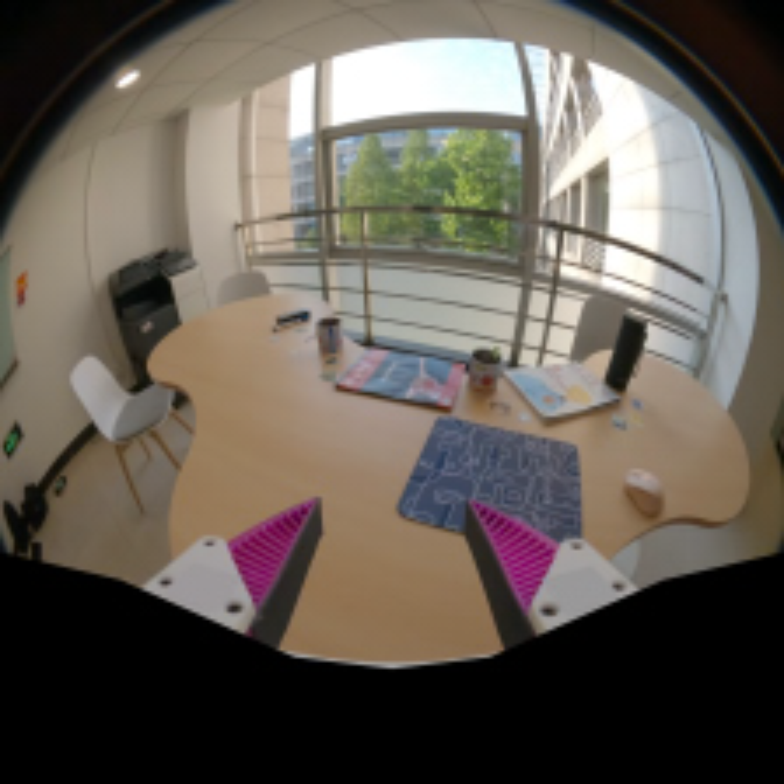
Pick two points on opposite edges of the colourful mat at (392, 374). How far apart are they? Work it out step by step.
Physical size ≈ 27.4 cm
Opposite edges: (350, 367), (457, 387)
Size in the image = √((457 - 350)² + (387 - 367)²) = 109 px
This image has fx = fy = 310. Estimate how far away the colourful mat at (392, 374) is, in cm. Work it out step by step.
Distance from the camera = focal length × physical size / size in the image = 310 × 27.4 / 109 = 77.9 cm
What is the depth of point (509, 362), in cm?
205.3
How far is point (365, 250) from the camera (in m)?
2.047
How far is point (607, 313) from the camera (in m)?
1.239
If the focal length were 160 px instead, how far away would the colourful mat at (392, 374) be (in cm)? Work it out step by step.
Distance from the camera = focal length × physical size / size in the image = 160 × 27.4 / 109 = 40.2 cm
